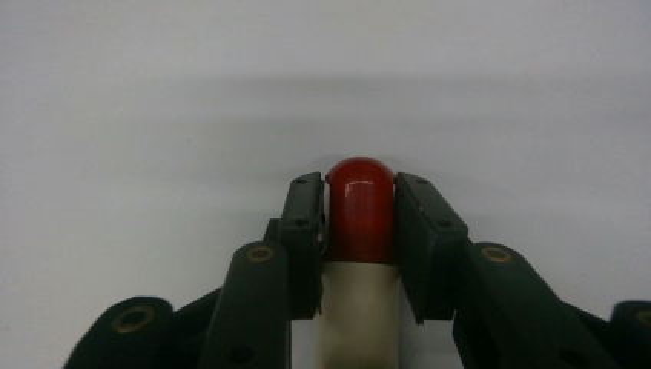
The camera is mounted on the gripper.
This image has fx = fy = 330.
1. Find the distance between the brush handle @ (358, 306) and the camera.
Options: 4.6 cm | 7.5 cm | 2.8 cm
7.5 cm
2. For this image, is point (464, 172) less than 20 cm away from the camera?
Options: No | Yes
Yes
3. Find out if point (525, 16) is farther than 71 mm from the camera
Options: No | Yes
Yes
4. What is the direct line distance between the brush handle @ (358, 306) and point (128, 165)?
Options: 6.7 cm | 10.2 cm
10.2 cm
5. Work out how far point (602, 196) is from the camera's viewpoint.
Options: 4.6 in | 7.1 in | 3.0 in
4.6 in
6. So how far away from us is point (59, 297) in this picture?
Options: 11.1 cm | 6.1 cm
11.1 cm
